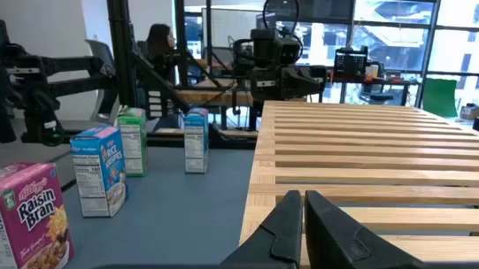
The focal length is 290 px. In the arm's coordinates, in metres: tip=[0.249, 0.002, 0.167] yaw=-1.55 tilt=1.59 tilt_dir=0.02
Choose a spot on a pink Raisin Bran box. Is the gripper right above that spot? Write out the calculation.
Pink Raisin Bran box: pixel (35, 242)
Spot straight below the gripper: (302, 249)
Gap right in the image ≈ -0.248 m
Gap up in the image ≈ 0.148 m
Image right, in the arm's axes = (cos(yaw), sin(yaw)) = (cos(-1.55), sin(-1.55)) = (0.021, -1.000)
Image up, in the arm's axes = (-sin(yaw), cos(yaw)) = (1.000, 0.021)
Move = gap right × image right + gap up × image up = -0.248 × (0.021, -1.000) + 0.148 × (1.000, 0.021) = (0.143, 0.251) m
Goal = tip + move = (0.249, 0.002) + (0.143, 0.251) = (0.392, 0.253) m
Distance to move = √(0.143² + 0.251²) = 0.289 m
Lined up (within 0.02 m)? 0.289 ≥ 0.02, so no
